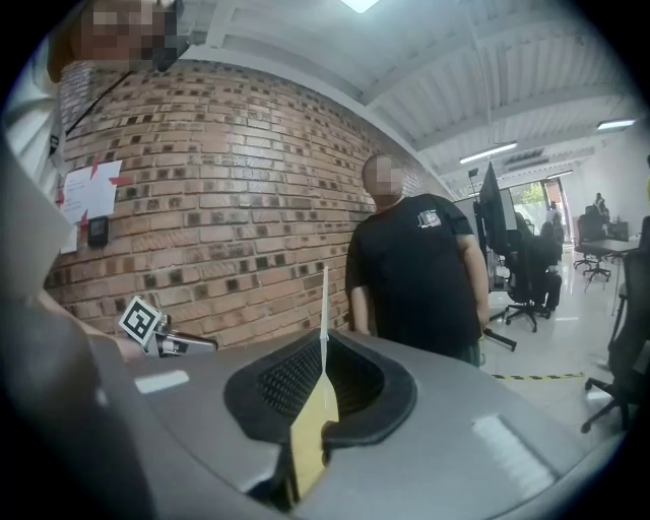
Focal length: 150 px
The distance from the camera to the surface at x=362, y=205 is 95.9 cm.
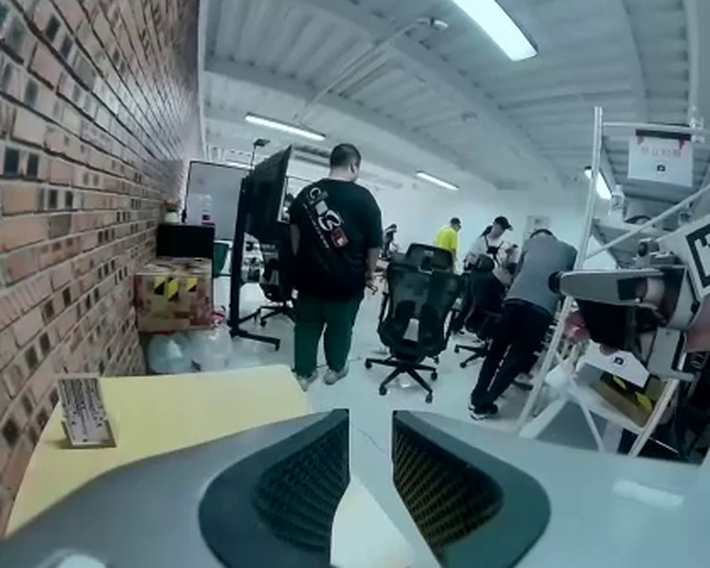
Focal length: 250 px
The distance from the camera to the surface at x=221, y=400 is 53.8 cm.
